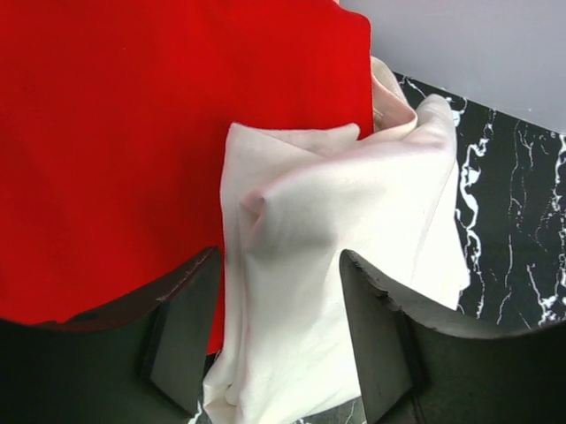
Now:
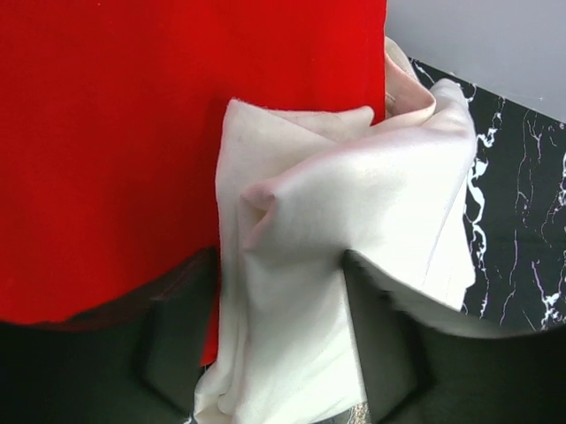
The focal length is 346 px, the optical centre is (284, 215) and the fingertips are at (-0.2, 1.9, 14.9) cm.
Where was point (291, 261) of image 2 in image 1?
[285, 260]
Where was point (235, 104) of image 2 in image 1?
[235, 127]
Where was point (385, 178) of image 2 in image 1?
[364, 185]
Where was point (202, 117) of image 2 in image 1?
[209, 137]
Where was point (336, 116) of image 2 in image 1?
[324, 133]
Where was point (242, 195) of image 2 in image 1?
[241, 202]
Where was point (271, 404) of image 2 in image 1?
[272, 393]
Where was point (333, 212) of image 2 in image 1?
[319, 213]
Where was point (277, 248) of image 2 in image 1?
[270, 246]
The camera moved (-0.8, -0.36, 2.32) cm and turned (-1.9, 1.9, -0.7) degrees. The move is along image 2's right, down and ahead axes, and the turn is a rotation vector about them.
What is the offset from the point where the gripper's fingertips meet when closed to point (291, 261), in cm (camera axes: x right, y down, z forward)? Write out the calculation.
Match in image 1: (285, 260)
Lens distortion: small
Without the rotation = (285, 260) rotated by (1.9, -1.9, 0.7) degrees = (273, 248)
Disparity in x = 273 - 291 = -18 px
Pixels from centre = 273 - 284 = -11 px
Depth = (focal length × move right - pixels from centre × move ahead) / disparity = (346 × (-0.8) - (-11) × 2.32) / (-18) = (-276.8 - (-25.52)) / (-18) = -251.28 / (-18) = 14.0 cm
Right of the camera = (x - centre x) × depth / focal length = (291 - 284) × 14.0 / 346 = 0.3 cm
Down from the camera = (y - centre y) × depth / focal length = (261 - 215) × 14.0 / 346 = 1.9 cm
Offset = (right, down, depth) - fingertips = (0.3, 1.9, 14.0) - (-0.2, 1.9, 14.9) = (0.5, 0.0, -0.9) cm
Is that point where the fingertips would close? yes
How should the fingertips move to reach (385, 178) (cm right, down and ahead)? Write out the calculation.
Match in image 1: (364, 185)
Lens distortion: small
Without the rotation = (364, 185) rotated by (1.9, -1.9, 0.7) degrees = (353, 175)
Disparity in x = 353 - 385 = -32 px
Pixels from centre = 353 - 284 = 69 px
Depth = (focal length × move right - pixels from centre × move ahead) / disparity = (346 × (-0.8) - 69 × 2.32) / (-32) = (-276.8 - 160.08) / (-32) = -436.88 / (-32) = 13.7 cm
Right of the camera = (x - centre x) × depth / focal length = (385 - 284) × 13.7 / 346 = 4.0 cm
Down from the camera = (y - centre y) × depth / focal length = (178 - 215) × 13.7 / 346 = -1.5 cm
Offset = (right, down, depth) - fingertips = (4.0, -1.5, 13.7) - (-0.2, 1.9, 14.9) = (4.2, -3.4, -1.2) cm
Is that point where the fingertips would close? no
